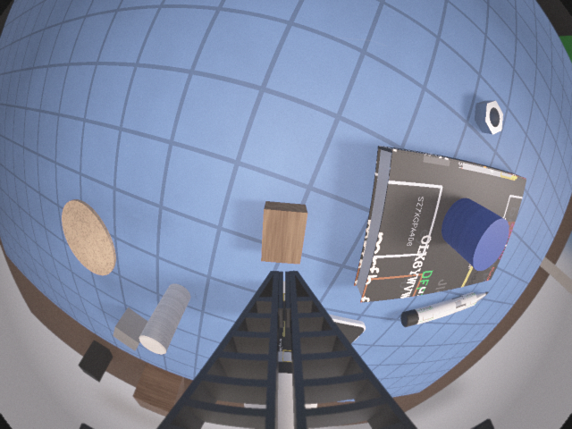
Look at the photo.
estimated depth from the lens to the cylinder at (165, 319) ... 0.139 meters
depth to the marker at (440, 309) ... 0.179 meters
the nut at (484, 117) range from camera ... 0.105 meters
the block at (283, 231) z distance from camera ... 0.138 meters
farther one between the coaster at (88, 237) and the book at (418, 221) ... The coaster
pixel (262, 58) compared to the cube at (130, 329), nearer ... Pixel (262, 58)
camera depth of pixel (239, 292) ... 0.179 meters
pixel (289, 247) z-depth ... 0.143 meters
